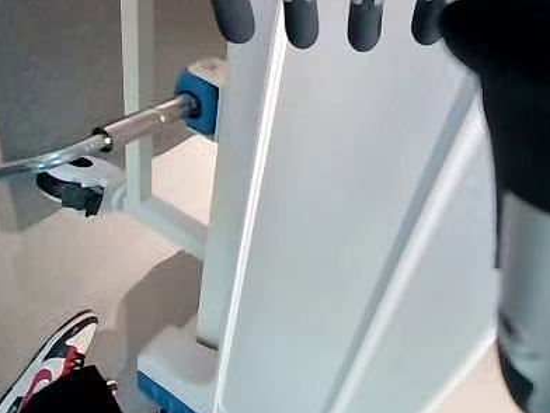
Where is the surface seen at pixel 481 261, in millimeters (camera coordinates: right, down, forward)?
(92, 25, 186)

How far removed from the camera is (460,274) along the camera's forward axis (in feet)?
0.64

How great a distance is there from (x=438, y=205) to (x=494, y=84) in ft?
0.47

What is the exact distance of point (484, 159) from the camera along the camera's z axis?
0.17m

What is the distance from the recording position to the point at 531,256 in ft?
0.19

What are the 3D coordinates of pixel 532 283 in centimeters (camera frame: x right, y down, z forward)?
(3.7, 1.1, 6.0)

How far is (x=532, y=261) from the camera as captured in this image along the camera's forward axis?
5.8cm

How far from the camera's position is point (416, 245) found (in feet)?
0.66

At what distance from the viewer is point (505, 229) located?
0.203 ft

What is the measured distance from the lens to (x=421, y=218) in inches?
7.57

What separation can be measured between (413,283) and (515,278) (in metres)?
0.15

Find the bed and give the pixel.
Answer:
[345,242]

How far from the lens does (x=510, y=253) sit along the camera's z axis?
62mm
